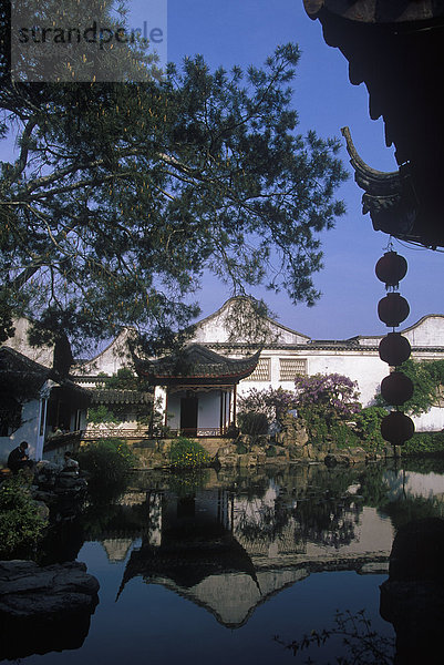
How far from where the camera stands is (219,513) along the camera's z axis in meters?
9.66

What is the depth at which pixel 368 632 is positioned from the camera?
13.7 ft

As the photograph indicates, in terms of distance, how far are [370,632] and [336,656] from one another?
0.60 metres

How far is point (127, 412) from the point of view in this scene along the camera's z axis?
23.8 m

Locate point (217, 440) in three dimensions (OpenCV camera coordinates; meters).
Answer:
(-0.18, 4.35, 19.16)

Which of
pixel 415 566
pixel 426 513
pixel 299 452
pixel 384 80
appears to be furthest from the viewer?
pixel 299 452

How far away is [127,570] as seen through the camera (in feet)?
19.8

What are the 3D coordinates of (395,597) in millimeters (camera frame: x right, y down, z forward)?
(1710, 2609, 4672)

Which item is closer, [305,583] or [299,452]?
[305,583]

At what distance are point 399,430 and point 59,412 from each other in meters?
13.8

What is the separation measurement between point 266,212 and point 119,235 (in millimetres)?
2190

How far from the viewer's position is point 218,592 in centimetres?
526

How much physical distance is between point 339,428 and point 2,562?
62.8ft

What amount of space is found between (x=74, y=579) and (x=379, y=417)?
20170 mm

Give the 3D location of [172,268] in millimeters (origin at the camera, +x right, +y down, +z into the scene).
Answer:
(-684, -874, 6520)

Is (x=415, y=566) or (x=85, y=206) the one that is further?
(x=85, y=206)

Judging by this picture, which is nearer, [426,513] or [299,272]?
[299,272]

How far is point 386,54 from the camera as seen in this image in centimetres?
218

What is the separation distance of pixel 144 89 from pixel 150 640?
20.7 ft

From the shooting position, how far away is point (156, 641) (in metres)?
4.09

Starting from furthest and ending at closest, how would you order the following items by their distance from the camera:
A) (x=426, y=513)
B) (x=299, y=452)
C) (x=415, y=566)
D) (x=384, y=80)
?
(x=299, y=452)
(x=426, y=513)
(x=415, y=566)
(x=384, y=80)

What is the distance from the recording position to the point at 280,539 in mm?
7504

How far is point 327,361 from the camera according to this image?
27.0 m
